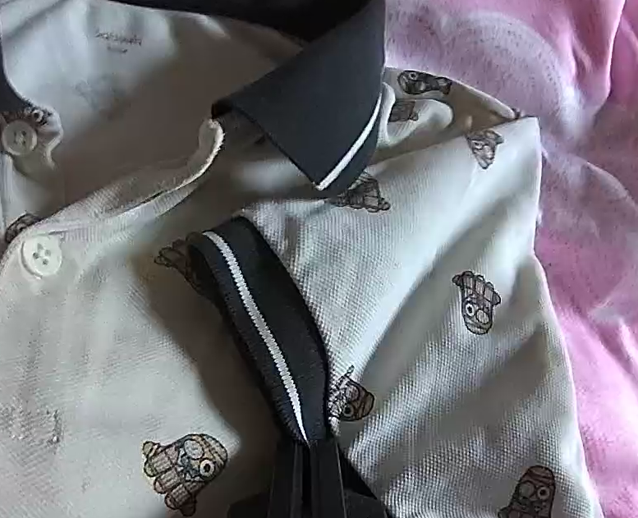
I need to know: is pixel (475, 9) over 10 centimetres from the camera? Reply YES or NO. -> YES
need distance pixel (332, 176) to pixel (476, 225) -> Estimated: 6.0 centimetres.
What's the camera depth reading for pixel (352, 84)? -> The depth is 14.3 centimetres.
What's the depth to pixel (332, 176)? -> About 13.5 centimetres from the camera.
Estimate the depth separation of pixel (476, 225) relative to pixel (204, 252). -> It's 4.2 centimetres farther away.
Could you tell me how far apart pixel (475, 9) and pixel (351, 61) really are? -> Estimated: 9.7 centimetres.
